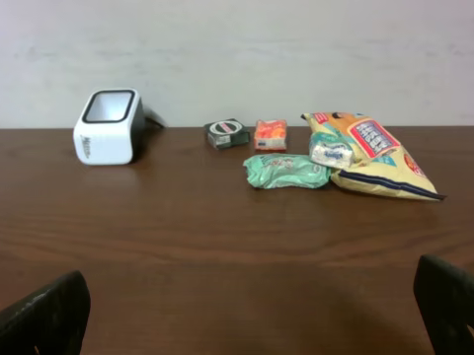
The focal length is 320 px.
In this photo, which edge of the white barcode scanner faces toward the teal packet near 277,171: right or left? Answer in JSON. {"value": "right"}
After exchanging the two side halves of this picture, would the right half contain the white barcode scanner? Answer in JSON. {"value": "yes"}
